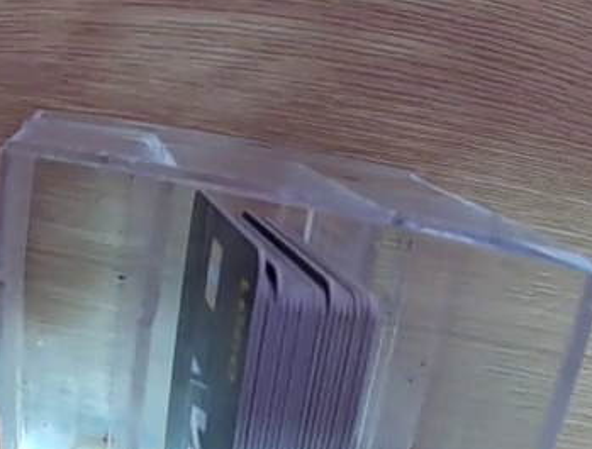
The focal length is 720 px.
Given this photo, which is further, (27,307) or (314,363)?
(27,307)

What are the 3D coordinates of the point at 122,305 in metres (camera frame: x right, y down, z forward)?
(-0.041, 0.019, 0.167)

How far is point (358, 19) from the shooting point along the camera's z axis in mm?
153

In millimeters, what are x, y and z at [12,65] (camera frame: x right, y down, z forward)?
(-69, -40, 161)

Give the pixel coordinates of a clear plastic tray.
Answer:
[58,280]

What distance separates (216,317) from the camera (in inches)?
4.64

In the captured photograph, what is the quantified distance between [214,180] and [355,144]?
32 millimetres

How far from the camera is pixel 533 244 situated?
156 mm

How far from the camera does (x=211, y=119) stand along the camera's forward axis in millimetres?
159

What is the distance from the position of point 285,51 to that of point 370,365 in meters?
0.084

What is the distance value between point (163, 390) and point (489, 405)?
0.260 ft

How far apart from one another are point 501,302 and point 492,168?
31 mm

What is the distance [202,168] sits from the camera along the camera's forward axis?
15.4 cm

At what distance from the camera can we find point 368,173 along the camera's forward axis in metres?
0.158

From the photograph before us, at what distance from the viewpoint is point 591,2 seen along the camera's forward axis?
0.485 feet

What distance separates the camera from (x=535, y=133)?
15.4cm
